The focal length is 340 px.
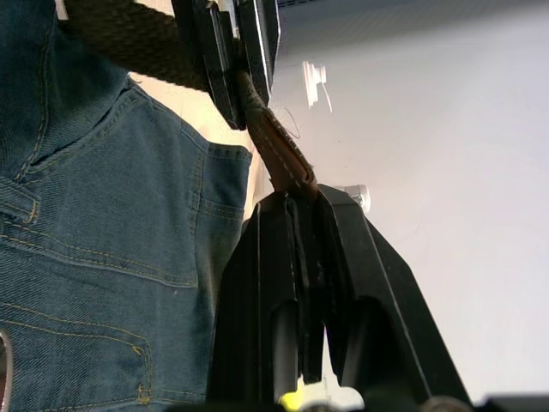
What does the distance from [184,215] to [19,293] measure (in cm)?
18.9

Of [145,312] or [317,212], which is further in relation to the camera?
[145,312]

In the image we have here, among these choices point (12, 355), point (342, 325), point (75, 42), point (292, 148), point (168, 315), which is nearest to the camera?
point (342, 325)

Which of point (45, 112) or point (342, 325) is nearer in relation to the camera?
point (342, 325)

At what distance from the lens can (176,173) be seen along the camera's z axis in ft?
1.071

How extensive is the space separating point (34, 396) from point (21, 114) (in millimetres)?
127

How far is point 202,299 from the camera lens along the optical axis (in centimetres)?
32.7

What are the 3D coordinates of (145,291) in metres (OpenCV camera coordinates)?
(-0.095, 0.066, 0.245)

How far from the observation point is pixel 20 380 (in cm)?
13.9

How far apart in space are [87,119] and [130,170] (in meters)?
0.055

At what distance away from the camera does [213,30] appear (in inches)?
4.65

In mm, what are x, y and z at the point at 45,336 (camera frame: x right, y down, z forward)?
(-108, 64, 154)

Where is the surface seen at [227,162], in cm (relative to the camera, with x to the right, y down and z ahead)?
(-5.3, -4.4, 38.3)

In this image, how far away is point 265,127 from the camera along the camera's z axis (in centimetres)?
9.3

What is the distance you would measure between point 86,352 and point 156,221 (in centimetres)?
12.0

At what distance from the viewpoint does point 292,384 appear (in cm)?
6.4

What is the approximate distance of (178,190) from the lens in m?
0.326

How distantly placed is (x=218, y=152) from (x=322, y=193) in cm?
32.0

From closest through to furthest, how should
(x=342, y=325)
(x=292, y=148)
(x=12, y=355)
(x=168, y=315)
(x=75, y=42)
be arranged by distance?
(x=342, y=325) → (x=292, y=148) → (x=12, y=355) → (x=75, y=42) → (x=168, y=315)

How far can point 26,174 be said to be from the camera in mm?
156

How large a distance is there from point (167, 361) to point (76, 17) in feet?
0.775

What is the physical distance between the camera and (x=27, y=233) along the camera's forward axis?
0.153 metres

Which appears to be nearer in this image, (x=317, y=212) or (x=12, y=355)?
(x=317, y=212)
